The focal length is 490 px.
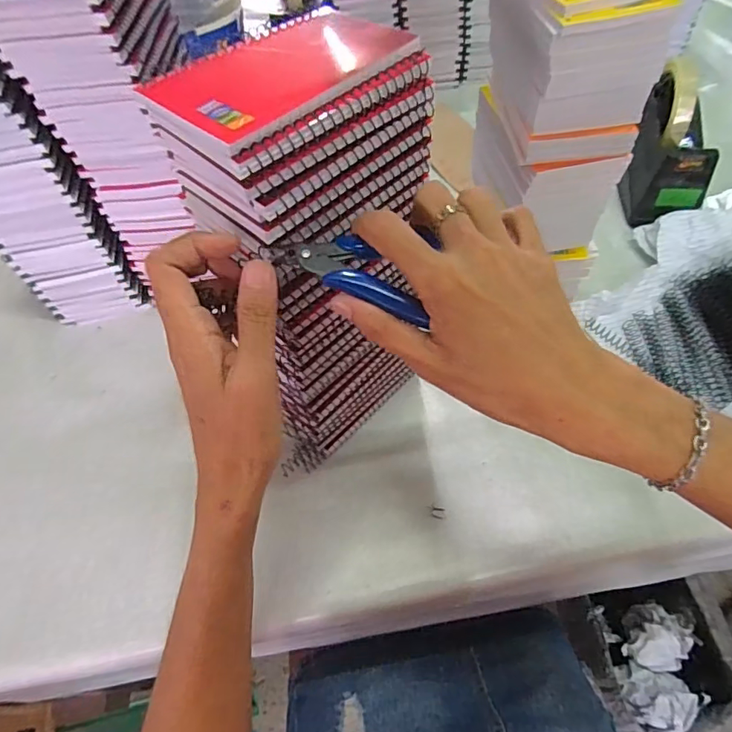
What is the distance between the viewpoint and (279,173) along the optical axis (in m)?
0.247

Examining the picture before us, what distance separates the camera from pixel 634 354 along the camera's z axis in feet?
1.515

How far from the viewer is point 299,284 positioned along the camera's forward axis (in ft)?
0.966

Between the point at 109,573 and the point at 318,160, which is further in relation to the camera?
the point at 109,573

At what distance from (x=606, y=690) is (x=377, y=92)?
0.826m

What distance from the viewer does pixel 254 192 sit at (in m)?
0.245

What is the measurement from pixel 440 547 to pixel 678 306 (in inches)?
13.65

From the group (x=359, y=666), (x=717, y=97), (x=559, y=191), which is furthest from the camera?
(x=717, y=97)

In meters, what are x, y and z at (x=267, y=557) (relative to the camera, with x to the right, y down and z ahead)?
(-0.079, 0.157, 0.398)

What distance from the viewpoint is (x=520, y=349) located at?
21.9 centimetres

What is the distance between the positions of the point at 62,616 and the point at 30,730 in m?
0.251

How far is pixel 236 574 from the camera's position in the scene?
10.57 inches

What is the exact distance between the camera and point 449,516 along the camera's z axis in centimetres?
40.0

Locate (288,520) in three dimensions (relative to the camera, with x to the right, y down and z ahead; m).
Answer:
(-0.064, 0.132, 0.414)

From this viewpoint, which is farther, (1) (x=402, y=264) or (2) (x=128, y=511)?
(2) (x=128, y=511)

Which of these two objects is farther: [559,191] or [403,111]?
[559,191]

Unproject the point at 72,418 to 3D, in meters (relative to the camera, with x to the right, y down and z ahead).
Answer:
(-0.284, 0.052, 0.499)

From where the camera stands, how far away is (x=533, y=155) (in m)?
0.362

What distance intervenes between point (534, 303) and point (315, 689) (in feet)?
1.571

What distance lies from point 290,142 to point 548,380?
16.6 cm

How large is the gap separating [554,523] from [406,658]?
263mm

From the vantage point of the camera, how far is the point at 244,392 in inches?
9.63

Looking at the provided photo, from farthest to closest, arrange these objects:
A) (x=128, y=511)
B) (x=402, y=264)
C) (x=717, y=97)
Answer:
(x=717, y=97) > (x=128, y=511) > (x=402, y=264)
